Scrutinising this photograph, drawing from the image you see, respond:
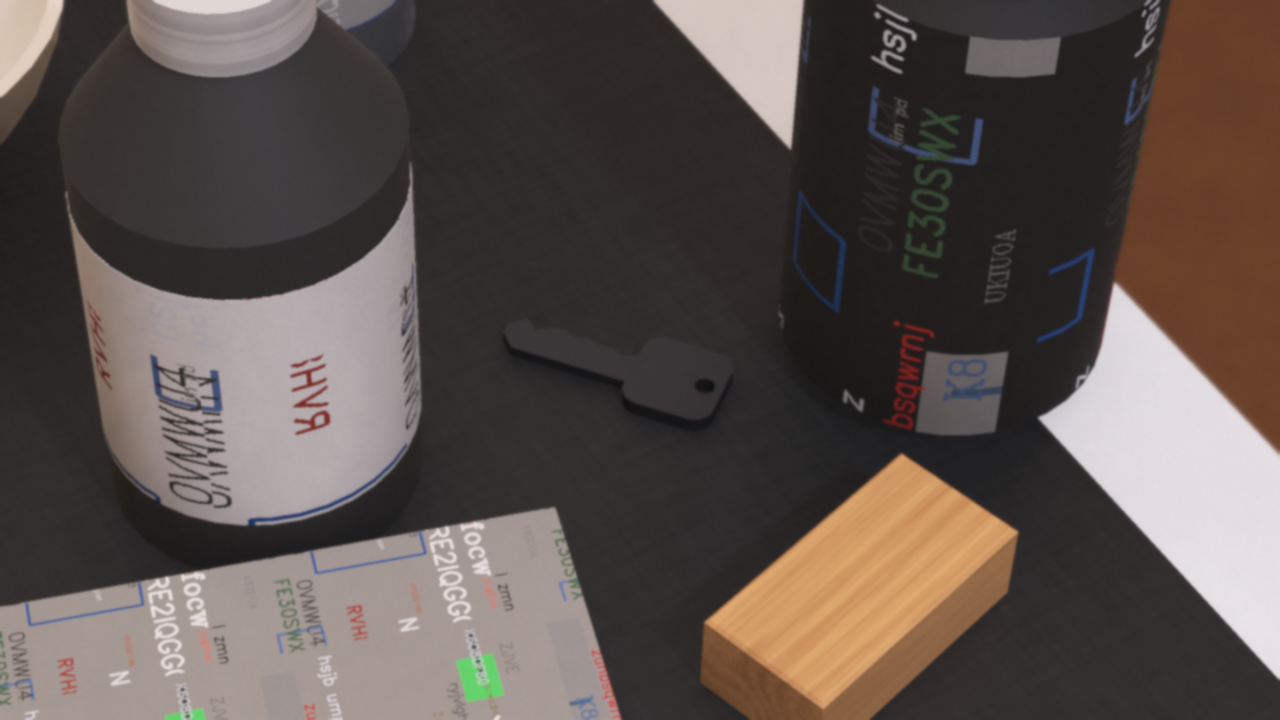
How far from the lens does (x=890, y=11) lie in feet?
1.619

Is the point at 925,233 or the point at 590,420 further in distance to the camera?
the point at 590,420

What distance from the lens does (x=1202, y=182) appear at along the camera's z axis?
65.59 inches

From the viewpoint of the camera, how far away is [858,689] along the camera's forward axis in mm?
509

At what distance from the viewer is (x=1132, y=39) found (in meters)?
0.500

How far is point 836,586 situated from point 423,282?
0.120 m

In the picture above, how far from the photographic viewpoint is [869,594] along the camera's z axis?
0.517m

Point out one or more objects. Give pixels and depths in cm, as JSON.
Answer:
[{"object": "block", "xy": [859, 602], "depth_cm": 51.6}]

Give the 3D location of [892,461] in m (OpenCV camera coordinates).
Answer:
(0.046, 0.018, 0.539)

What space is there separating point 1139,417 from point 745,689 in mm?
107

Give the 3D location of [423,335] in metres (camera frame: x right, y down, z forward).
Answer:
(-0.042, -0.005, 0.582)

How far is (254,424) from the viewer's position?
51.0 cm

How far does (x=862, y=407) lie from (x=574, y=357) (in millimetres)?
57

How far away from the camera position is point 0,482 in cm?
55.4

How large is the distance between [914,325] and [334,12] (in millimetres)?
151

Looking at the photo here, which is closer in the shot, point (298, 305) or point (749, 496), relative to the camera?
point (298, 305)

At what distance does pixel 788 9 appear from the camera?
65.3 cm

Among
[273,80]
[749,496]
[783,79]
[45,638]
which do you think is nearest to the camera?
[273,80]
